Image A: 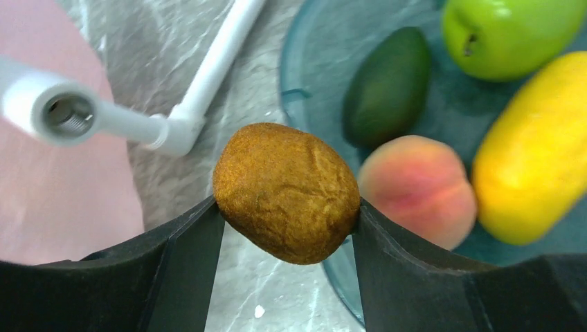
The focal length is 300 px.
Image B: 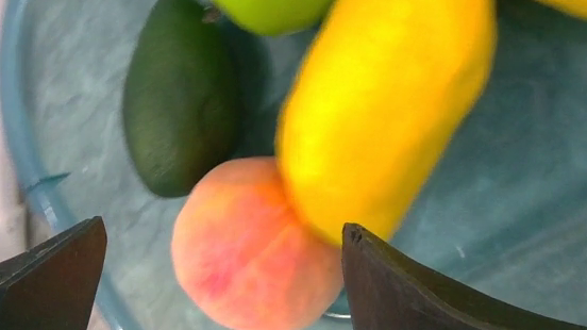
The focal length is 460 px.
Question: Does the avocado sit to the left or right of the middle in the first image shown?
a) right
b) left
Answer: a

